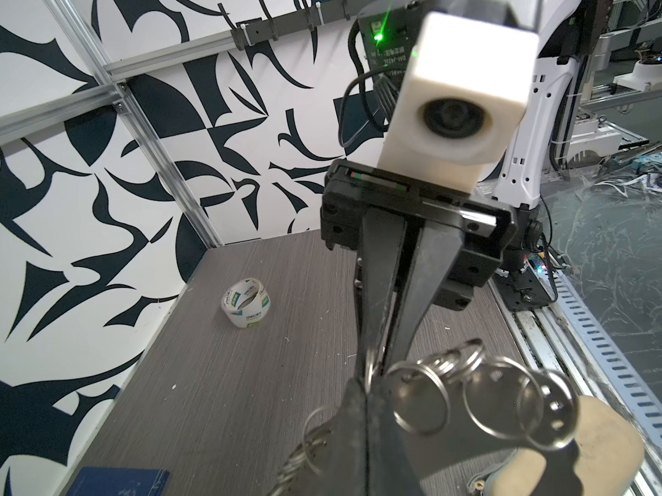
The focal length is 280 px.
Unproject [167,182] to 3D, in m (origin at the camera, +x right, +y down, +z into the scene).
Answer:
(-0.431, -0.166, 0.797)

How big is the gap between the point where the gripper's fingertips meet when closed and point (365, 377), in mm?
6

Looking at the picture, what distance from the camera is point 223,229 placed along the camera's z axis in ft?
2.979

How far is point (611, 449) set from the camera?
0.262 meters

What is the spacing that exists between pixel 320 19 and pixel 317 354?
60.1 cm

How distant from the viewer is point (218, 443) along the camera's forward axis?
451 millimetres

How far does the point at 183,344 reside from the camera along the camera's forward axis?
623mm

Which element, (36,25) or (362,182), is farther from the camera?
(36,25)

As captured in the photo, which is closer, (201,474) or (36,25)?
(201,474)

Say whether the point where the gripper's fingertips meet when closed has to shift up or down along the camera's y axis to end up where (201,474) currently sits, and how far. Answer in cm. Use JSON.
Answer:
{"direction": "down", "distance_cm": 24.9}

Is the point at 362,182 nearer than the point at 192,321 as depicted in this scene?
Yes

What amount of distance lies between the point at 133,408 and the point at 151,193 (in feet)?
1.490

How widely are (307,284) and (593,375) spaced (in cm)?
51.5

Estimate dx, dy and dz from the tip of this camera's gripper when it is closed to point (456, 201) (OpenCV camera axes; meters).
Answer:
(0.054, -0.070, 0.041)

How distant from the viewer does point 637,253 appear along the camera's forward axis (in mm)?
444

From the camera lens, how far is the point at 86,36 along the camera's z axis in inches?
24.19

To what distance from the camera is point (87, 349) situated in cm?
57.3

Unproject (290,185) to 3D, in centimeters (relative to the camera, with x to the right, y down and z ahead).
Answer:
(-10.7, -16.7, 79.7)

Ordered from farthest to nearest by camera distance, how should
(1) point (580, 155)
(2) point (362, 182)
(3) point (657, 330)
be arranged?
(1) point (580, 155) > (3) point (657, 330) > (2) point (362, 182)

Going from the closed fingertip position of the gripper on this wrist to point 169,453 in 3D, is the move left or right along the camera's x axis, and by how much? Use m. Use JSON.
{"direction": "left", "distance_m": 0.250}

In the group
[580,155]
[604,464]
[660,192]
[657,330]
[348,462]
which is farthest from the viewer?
[580,155]

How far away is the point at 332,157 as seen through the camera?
734 millimetres

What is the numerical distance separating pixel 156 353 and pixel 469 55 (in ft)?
2.386

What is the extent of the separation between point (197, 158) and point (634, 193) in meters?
1.064

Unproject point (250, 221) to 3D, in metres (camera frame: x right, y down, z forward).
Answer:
(-0.237, -0.079, 0.882)

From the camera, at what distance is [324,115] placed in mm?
673

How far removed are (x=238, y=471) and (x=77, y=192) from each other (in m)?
0.558
